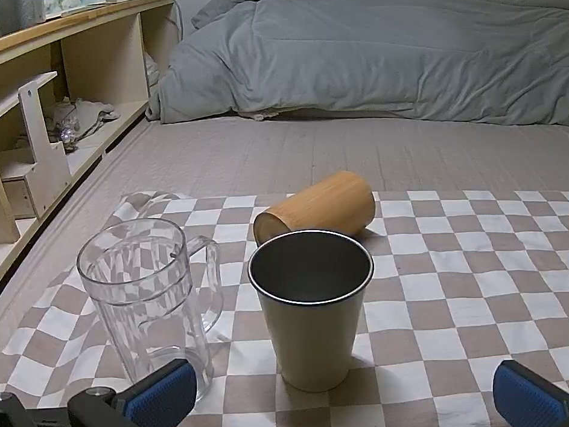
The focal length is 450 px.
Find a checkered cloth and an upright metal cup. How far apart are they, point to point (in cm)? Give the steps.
Checkered cloth: at (466, 276), depth ~ 45.9 cm
Upright metal cup: at (310, 307), depth ~ 27.3 cm
Offset in the image plane ~ 14.7 cm
Depth offset = 45.9 - 27.3 = 18.6 cm
Total distance = sqrt(offset in the image plane**2 + depth offset**2) = sqrt(14.7**2 + 18.6**2) = 23.7 cm
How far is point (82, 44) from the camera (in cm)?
96.5
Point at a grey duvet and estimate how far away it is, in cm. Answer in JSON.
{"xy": [436, 53], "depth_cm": 107.6}
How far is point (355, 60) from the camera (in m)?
1.043
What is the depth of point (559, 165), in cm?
90.5
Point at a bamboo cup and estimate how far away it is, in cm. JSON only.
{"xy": [317, 207], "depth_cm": 44.6}
